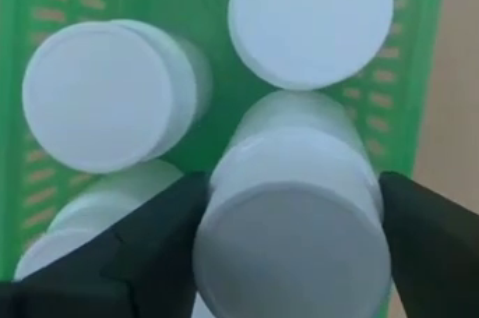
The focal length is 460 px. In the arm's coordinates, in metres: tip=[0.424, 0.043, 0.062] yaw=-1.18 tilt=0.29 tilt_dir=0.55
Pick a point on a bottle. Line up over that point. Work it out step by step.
Bottle: at (291, 244)
Going straight down, the gripper lands at: (289, 205)
Gap right in the picture: about -0.001 m
Gap up in the picture: about 0.000 m
Picture right, in the arm's axes = (cos(yaw), sin(yaw)) = (cos(-1.18), sin(-1.18)) = (0.381, -0.925)
Picture up, in the arm's axes = (-sin(yaw), cos(yaw)) = (0.925, 0.381)
Move = gap right * picture right + gap up * picture up = -0.001 * (0.381, -0.925) + 0.000 * (0.925, 0.381) = (0.000, 0.001) m
New position = tip + move = (0.424, 0.043) + (0.000, 0.001) = (0.424, 0.044) m
Distance to move = sqrt(0.000^2 + 0.001^2) = 0.001 m
Lined up to begin with (within 0.02 m)? 0.001 < 0.02, so yes
